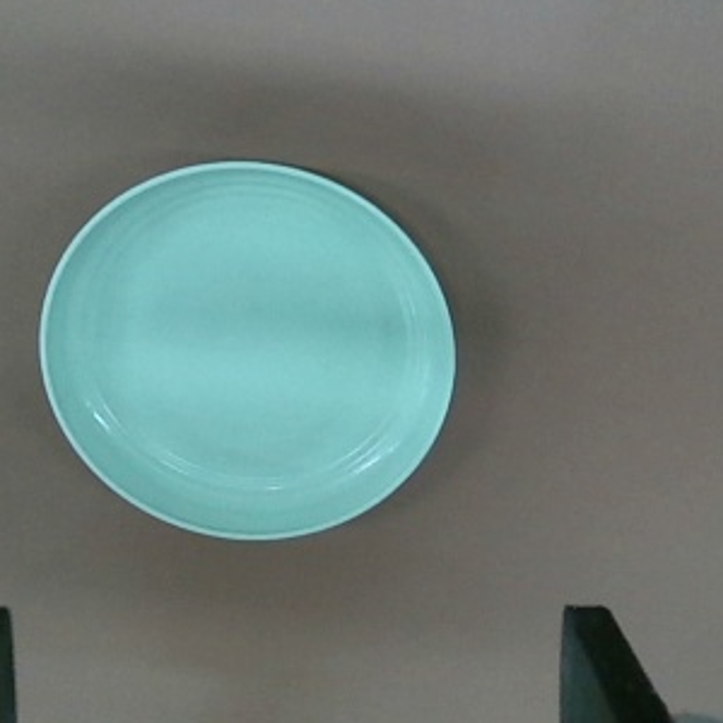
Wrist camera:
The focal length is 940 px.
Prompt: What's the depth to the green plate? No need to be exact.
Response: 46 cm.

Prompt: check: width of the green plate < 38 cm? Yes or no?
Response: Yes.

